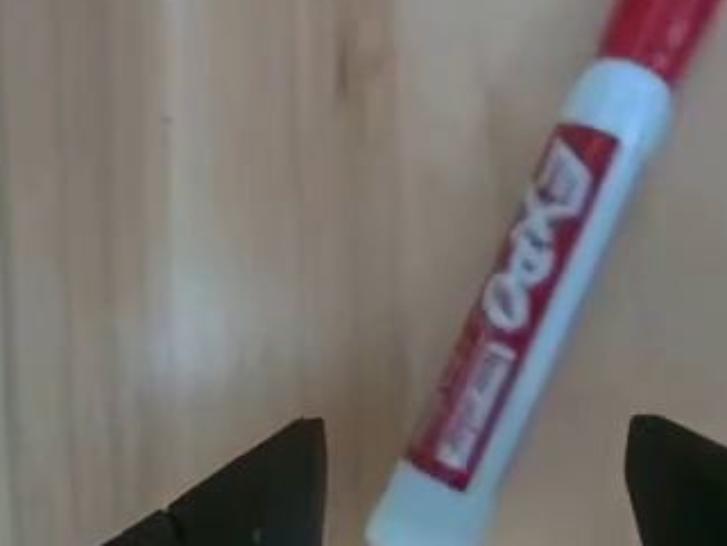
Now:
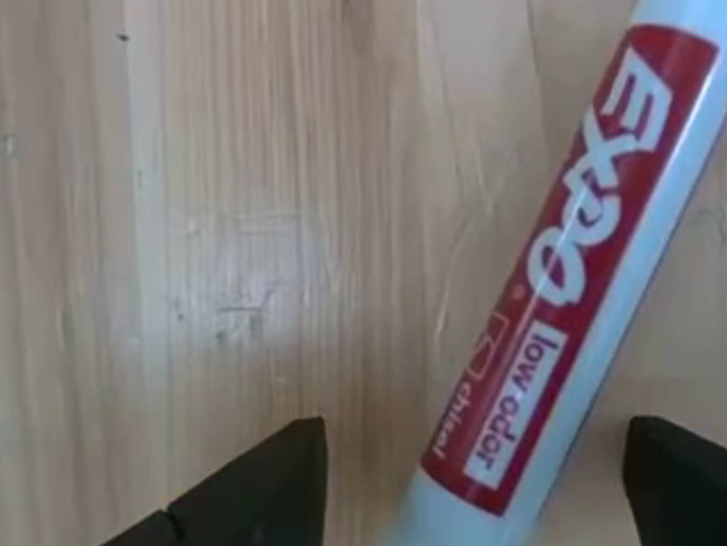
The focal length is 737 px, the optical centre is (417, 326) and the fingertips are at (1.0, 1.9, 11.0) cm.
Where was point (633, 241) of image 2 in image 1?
[558, 278]
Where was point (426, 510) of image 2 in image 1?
[407, 488]
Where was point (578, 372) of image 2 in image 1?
[524, 380]
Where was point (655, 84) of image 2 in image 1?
[578, 167]
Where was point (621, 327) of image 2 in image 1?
[552, 343]
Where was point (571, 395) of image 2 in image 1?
[519, 397]
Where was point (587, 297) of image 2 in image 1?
[529, 324]
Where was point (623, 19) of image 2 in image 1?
[554, 114]
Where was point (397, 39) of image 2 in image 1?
[382, 124]
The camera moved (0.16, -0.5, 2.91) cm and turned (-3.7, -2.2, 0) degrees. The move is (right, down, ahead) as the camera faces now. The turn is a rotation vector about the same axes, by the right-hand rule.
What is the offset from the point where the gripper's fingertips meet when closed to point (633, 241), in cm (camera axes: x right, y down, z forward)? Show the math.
Same point in image 1: (558, 278)
Lens distortion: small
With the camera's turn undone = (558, 278) rotated by (3.7, 2.2, 0) degrees = (589, 229)
Parallax in x = 589 - 633 = -44 px
Pixels from centre = 589 - 417 = 172 px
Depth = (focal length * move right - pixels from centre * move ahead) / parallax = (737 * 0.16 - 172 * 2.91) / (-44) = (117.92 - 500.52) / (-44) = -382.6 / (-44) = 8.7 cm
Right of the camera = (x - centre x) * depth / focal length = (633 - 417) * 8.7 / 737 = 2.5 cm
Down from the camera = (y - centre y) * depth / focal length = (241 - 326) * 8.7 / 737 = -1.0 cm
Offset = (right, down, depth) - fingertips = (2.5, -1.0, 8.7) - (1.0, 1.9, 11.0) = (1.5, -2.9, -2.3) cm
Between the fingers? no
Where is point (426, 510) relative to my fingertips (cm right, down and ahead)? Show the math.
Same point in image 1: (407, 488)
Lens distortion: small
With the camera's turn undone = (407, 488) rotated by (3.7, 2.2, 0) degrees = (435, 439)
Parallax in y = 439 - 510 = -71 px
Pixels from centre = 439 - 326 = 113 px
Depth = (focal length * move down - pixels from centre * move ahead) / parallax = (737 * (-0.5) - 113 * 2.91) / (-71) = (-368.5 - 328.83) / (-71) = -697.33 / (-71) = 9.8 cm
Right of the camera = (x - centre x) * depth / focal length = (426 - 417) * 9.8 / 737 = 0.1 cm
Down from the camera = (y - centre y) * depth / focal length = (510 - 326) * 9.8 / 737 = 2.4 cm
Offset = (right, down, depth) - fingertips = (0.1, 2.4, 9.8) - (1.0, 1.9, 11.0) = (-0.9, 0.5, -1.2) cm
Between the fingers? yes
